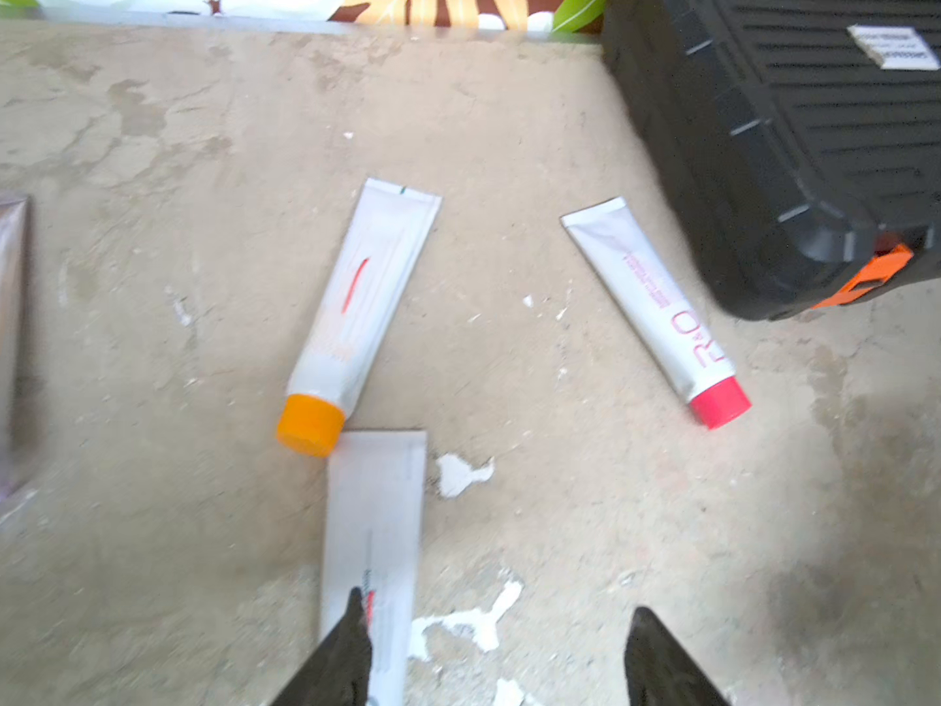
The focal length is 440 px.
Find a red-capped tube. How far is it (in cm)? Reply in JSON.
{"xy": [653, 305], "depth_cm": 26.7}
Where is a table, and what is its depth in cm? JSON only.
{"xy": [831, 543], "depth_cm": 25.6}
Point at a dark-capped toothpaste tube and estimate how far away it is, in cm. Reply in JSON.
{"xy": [372, 516], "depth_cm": 20.8}
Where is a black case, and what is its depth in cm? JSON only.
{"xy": [864, 149], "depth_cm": 26.4}
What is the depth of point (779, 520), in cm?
25.6
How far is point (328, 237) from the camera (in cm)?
26.9
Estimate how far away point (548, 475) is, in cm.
24.1
